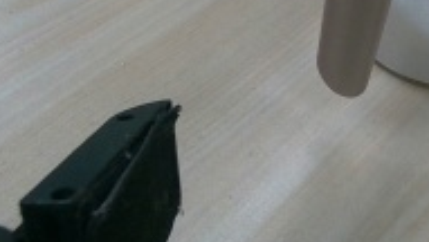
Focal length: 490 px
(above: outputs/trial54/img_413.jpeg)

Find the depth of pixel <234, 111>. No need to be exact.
17 cm
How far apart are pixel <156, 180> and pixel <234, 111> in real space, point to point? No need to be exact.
8 cm
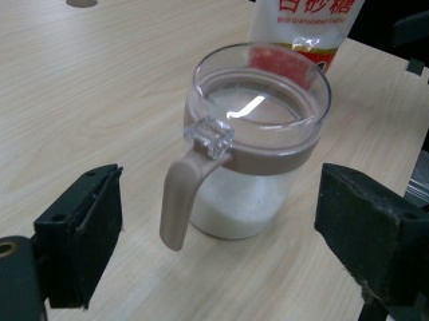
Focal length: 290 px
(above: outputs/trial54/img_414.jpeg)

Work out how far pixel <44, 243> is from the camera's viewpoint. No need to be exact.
6 cm
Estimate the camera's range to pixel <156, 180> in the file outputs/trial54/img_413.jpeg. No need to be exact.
9 cm
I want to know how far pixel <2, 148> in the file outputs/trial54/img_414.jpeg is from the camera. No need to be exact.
23 cm
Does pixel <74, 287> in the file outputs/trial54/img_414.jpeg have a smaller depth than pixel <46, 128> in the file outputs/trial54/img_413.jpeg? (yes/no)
Yes
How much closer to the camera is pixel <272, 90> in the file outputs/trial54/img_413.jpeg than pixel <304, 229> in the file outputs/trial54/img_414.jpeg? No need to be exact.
6 cm
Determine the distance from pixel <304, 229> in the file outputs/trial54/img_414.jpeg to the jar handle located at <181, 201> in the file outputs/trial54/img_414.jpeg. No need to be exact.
13 cm
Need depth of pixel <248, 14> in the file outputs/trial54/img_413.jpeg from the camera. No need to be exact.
19 cm
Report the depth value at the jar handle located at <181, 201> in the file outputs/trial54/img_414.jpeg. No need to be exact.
14 cm
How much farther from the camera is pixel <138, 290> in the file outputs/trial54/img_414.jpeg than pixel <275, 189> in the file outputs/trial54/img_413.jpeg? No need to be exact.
3 cm
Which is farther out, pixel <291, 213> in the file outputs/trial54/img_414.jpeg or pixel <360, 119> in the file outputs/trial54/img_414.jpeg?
Pixel <360, 119> in the file outputs/trial54/img_414.jpeg
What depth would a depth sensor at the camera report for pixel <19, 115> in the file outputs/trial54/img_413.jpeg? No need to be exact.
17 cm
